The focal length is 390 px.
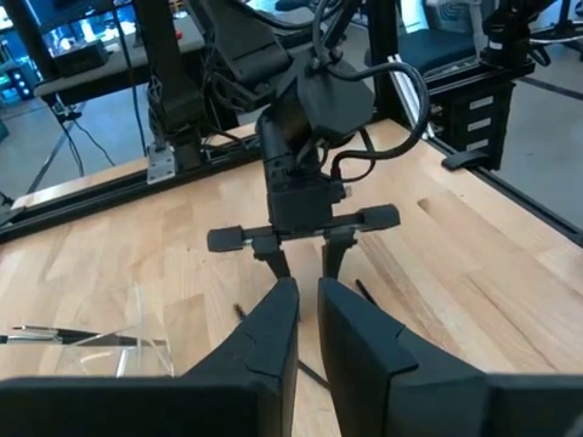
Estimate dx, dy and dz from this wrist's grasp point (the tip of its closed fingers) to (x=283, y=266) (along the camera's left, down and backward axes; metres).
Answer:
(0.011, 0.026, -0.270)

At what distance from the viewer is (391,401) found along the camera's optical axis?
58 mm

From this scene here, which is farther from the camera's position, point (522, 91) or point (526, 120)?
point (522, 91)

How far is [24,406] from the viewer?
0.111 ft

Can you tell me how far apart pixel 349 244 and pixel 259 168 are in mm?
342

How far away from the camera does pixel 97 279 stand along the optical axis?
516mm

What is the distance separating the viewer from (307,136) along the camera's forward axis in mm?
326

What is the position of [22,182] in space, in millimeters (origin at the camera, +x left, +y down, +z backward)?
(2115, -283, -2935)

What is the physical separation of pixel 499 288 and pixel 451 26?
2.057m

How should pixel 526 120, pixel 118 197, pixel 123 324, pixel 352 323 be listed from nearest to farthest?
pixel 352 323 → pixel 123 324 → pixel 118 197 → pixel 526 120

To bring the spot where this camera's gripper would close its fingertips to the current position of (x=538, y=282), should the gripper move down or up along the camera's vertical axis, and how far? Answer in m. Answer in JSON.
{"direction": "down", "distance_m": 0.040}

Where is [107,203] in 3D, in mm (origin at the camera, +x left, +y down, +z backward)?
(322, -27, -666)

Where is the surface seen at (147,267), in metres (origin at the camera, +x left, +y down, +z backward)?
(0.193, 0.066, -0.514)

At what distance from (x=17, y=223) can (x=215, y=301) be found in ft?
1.505

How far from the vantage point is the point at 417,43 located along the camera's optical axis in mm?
2053

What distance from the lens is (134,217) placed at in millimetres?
629

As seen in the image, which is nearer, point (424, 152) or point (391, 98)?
point (424, 152)

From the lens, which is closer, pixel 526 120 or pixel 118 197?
pixel 118 197

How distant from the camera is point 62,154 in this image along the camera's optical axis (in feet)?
10.766

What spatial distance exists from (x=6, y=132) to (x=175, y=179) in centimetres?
458.7

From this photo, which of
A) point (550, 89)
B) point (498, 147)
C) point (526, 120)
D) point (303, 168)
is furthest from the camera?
point (550, 89)

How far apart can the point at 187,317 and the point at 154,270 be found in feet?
0.366

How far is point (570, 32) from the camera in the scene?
3087 mm

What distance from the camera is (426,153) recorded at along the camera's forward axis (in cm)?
60.6

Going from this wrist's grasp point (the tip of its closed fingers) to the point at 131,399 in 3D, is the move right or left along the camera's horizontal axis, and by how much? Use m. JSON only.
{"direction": "left", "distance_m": 0.017}

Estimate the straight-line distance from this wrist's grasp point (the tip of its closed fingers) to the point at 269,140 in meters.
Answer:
0.269

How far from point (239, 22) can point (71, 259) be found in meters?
0.424
